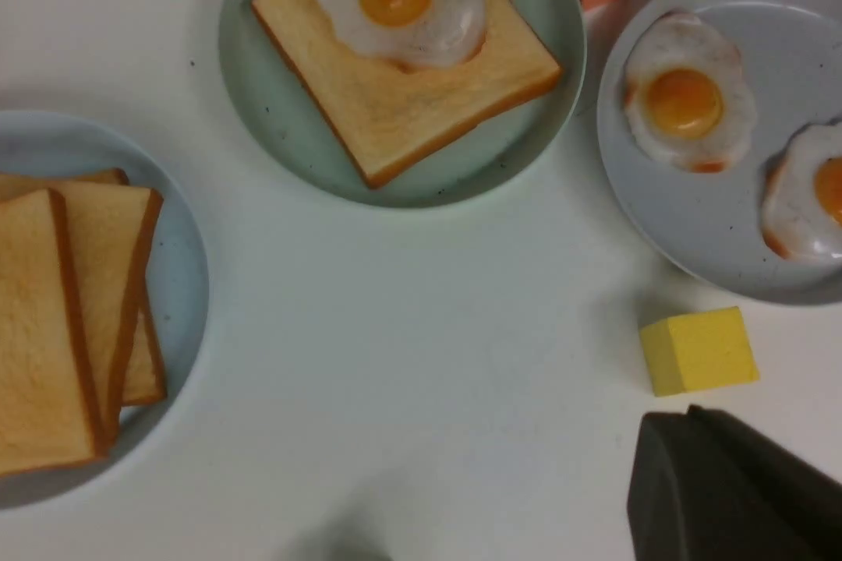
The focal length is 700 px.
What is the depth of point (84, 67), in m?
0.379
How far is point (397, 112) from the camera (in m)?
0.350
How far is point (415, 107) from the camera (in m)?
0.350
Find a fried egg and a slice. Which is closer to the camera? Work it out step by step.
Fried egg: at (689, 96), depth ≈ 37.0 cm
Slice: at (3, 410), depth ≈ 28.4 cm
Comparison: 28.4 < 37.0
Answer: slice
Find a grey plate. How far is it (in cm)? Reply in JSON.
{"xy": [821, 45], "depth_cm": 39.1}
